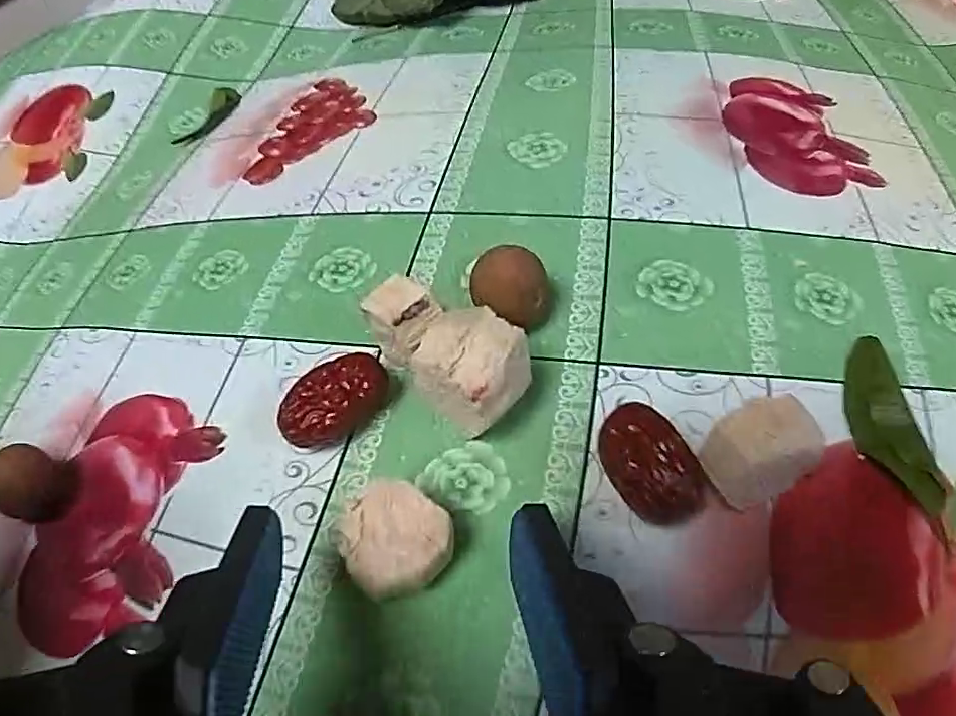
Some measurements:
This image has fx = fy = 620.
Vertical direction in the photo, the wrinkled red date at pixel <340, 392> to the round brown fruit at pixel <508, 274>: up.
The horizontal direction the wrinkled red date must move in the image to reach the round brown fruit at pixel <508, 274> is right.
